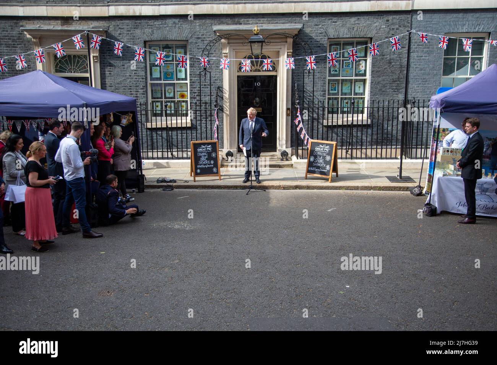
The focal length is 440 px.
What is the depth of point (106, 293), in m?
4.984
